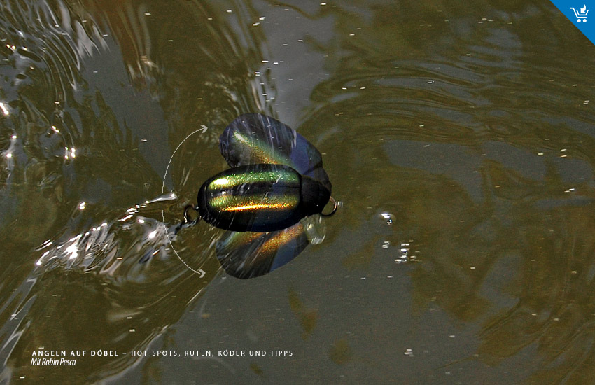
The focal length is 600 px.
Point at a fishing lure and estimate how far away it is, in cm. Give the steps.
Location: (262, 194)
Edge pixels: (246, 277), (278, 120)
Apparent size = sqrt((278 - 246)**2 + (277 - 120)**2) = 160 px
Real size ~ 4.5 cm
Depth = focal length * real size / apparent size = 600 * 4.5 / 160 = 16.9 cm
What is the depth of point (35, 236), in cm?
17.8
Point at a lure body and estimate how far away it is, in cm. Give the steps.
Location: (260, 197)
Edge pixels: (197, 201), (329, 194)
Apparent size = sqrt((329 - 197)**2 + (201 - 194)**2) = 132 px
Real size ~ 3.6 cm
Depth = focal length * real size / apparent size = 600 * 3.6 / 132 = 16.4 cm
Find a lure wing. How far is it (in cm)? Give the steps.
Location: (271, 145)
Edge pixels: (223, 131), (321, 164)
Apparent size = sqrt((321 - 223)**2 + (164 - 131)**2) = 103 px
Real size ~ 3.0 cm
Depth = focal length * real size / apparent size = 600 * 3.0 / 103 = 17.5 cm
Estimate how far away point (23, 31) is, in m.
0.182
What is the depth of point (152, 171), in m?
0.179
